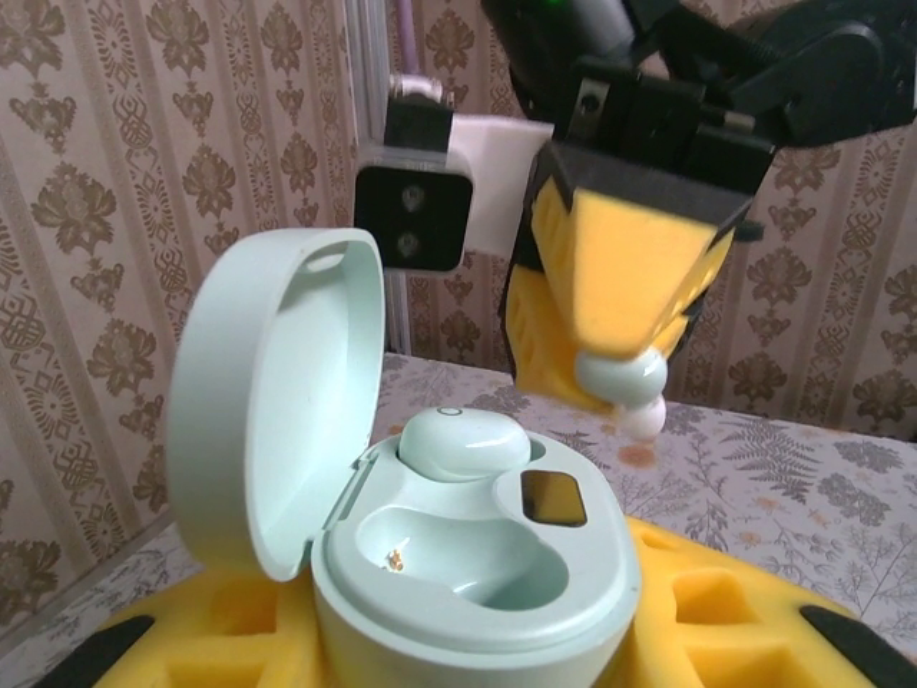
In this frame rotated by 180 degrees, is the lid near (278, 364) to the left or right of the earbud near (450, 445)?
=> Right
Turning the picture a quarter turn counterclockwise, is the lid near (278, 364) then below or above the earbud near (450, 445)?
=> Below
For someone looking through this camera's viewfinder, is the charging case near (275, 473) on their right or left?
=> Left
